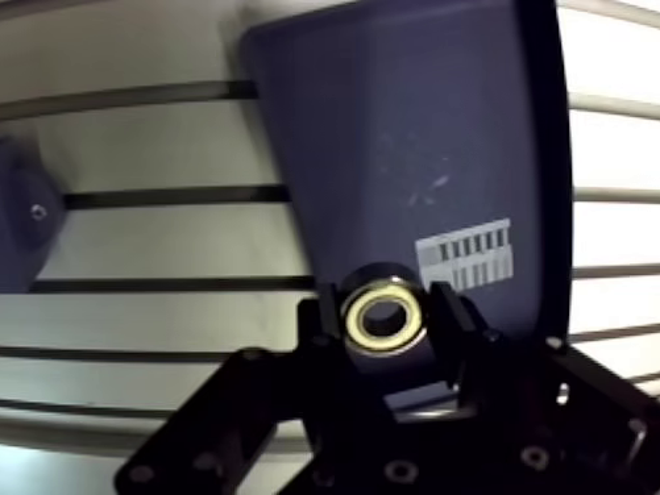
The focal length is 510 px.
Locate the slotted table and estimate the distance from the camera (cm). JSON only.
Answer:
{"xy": [648, 158], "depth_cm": 24.0}

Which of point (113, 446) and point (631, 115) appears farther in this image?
point (113, 446)

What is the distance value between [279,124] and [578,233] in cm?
17.4

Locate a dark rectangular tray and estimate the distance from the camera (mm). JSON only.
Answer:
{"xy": [398, 130], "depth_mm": 218}

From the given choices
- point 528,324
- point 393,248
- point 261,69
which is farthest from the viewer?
point 528,324

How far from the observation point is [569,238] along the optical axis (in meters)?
0.23

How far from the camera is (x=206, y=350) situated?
0.28m

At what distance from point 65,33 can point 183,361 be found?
19.0 centimetres

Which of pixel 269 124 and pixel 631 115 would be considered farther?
pixel 631 115

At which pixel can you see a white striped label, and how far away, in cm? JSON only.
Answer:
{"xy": [465, 253], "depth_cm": 25.1}

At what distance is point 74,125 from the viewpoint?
209 millimetres

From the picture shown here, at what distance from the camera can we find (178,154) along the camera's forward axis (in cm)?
22.1

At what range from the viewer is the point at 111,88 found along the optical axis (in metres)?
0.20

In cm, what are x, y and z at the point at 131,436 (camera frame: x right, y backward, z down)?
(-13.4, -30.8, 12.9)

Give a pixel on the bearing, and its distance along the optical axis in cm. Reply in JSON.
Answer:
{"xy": [382, 315], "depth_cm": 18.3}

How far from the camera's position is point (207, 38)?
197 mm

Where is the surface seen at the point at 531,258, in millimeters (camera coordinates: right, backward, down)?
(108, -256, 6)

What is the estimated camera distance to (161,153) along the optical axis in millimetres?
220

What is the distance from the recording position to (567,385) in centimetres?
12.2

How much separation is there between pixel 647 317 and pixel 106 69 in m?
0.36

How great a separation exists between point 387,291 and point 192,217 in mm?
111
